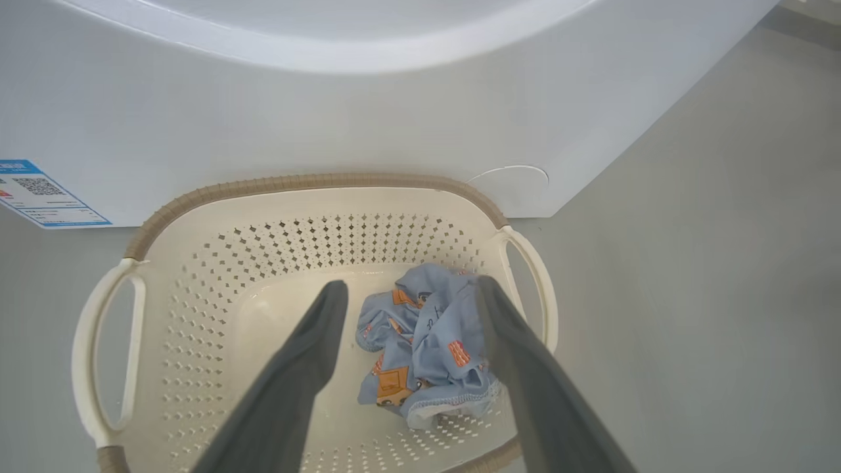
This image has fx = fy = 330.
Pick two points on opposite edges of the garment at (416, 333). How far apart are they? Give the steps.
Actual size ≈ 14.3 cm
Opposite edges: (405, 273), (434, 425)
Size in pixels = √((434 - 405)² + (425 - 273)²) = 155 px
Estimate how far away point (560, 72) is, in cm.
23.1
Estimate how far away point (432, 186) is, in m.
0.30
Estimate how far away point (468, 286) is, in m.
0.28
